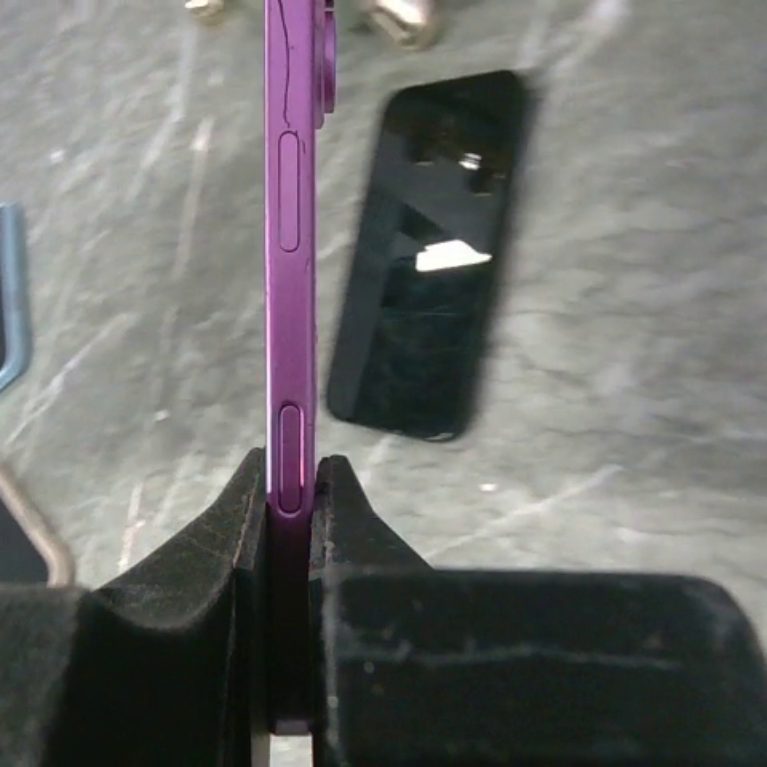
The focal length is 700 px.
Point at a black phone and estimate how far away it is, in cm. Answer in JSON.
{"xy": [425, 270], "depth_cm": 28.2}
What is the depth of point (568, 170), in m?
0.254
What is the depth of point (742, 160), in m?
0.217
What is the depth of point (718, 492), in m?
0.206
